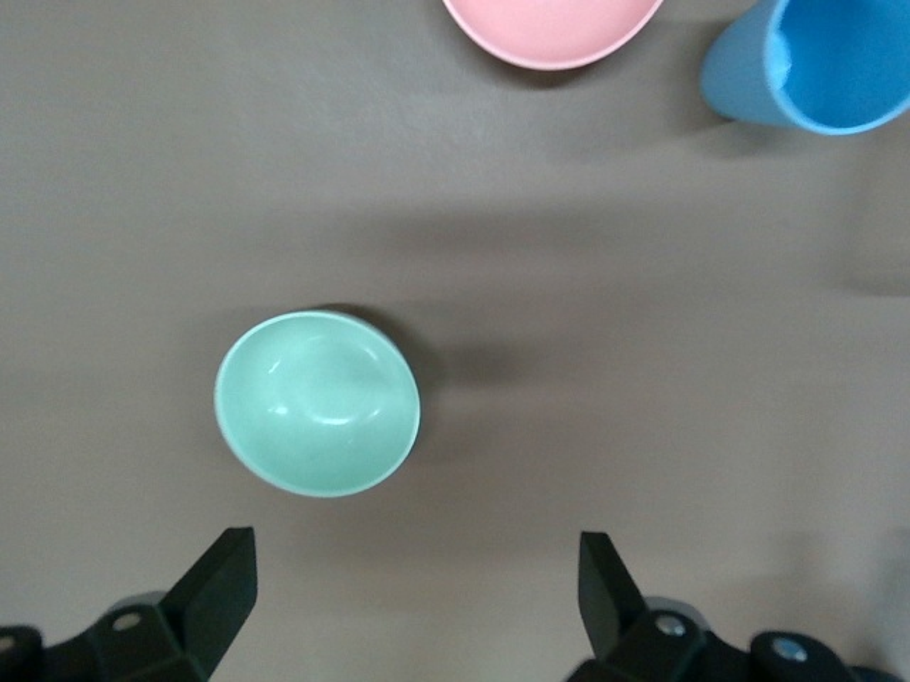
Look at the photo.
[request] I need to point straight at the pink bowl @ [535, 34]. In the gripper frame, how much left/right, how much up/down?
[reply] Right by 5.8 cm, up by 22.3 cm
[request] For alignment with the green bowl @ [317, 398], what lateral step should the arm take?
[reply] Left by 9.2 cm
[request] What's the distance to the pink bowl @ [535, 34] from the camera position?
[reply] Approx. 32.4 cm
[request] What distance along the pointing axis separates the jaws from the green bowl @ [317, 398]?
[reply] Approx. 25.0 cm
